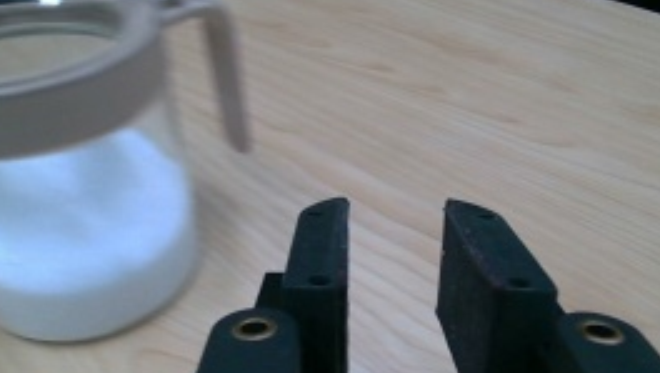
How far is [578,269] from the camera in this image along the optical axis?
21.3cm

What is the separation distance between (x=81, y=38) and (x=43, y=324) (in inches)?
3.55

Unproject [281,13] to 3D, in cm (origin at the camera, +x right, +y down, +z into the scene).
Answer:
(-3.4, -12.3, 40.1)

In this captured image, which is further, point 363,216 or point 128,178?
point 363,216

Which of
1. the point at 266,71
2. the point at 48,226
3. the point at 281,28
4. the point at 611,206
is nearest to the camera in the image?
the point at 48,226

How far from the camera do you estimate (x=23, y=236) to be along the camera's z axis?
156mm

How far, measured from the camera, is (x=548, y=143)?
28.1cm

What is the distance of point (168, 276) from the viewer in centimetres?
18.8

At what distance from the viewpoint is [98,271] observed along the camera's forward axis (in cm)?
16.7

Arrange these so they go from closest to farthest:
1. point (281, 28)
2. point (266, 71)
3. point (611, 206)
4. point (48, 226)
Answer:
1. point (48, 226)
2. point (611, 206)
3. point (266, 71)
4. point (281, 28)

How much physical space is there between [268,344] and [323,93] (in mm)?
258

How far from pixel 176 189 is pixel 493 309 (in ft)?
0.443

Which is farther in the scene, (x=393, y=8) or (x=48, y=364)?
(x=393, y=8)

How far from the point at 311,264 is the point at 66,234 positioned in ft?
0.352

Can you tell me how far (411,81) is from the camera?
32.9cm

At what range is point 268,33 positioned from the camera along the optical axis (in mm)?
373

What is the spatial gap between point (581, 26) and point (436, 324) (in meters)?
0.312

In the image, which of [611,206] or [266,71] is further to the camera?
[266,71]

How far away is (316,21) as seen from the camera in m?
0.393

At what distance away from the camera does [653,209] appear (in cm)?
24.3

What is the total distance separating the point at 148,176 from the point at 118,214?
1.5cm

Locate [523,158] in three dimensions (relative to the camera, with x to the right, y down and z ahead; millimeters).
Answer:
(98, -14, 271)

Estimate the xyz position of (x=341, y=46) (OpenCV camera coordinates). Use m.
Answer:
(0.008, -0.091, 0.364)
